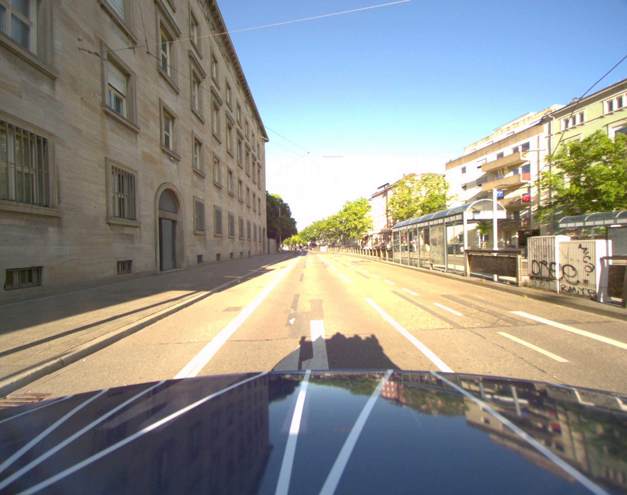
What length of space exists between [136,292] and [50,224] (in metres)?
3.02

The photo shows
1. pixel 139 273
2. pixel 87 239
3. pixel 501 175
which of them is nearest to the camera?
pixel 87 239

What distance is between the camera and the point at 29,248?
6.26 m

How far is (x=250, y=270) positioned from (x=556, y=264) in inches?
573

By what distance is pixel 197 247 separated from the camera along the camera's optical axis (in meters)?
15.8

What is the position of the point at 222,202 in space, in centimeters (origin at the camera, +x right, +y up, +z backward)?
(-779, 377, -2037)

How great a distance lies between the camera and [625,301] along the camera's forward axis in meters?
4.84

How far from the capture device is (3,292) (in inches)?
228

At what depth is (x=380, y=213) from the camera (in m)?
66.3

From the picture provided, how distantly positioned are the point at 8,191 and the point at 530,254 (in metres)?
13.9

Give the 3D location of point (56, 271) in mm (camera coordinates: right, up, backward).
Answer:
(-7560, -700, -6929)

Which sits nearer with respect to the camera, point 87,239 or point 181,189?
point 87,239

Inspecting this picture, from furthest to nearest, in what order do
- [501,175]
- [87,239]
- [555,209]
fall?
[501,175]
[555,209]
[87,239]

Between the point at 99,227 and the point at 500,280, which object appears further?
the point at 500,280

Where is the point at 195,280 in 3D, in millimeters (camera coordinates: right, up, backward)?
(-5488, -1552, -11084)

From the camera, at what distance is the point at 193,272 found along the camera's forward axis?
14259mm

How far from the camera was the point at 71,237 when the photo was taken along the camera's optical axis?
7.43 m

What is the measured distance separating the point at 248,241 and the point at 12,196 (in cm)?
2287

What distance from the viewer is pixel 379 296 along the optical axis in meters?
7.68

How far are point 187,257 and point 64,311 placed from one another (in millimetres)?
8799

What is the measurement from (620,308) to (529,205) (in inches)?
1336

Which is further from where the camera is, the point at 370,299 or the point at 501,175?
the point at 501,175

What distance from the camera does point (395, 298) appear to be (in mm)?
7265
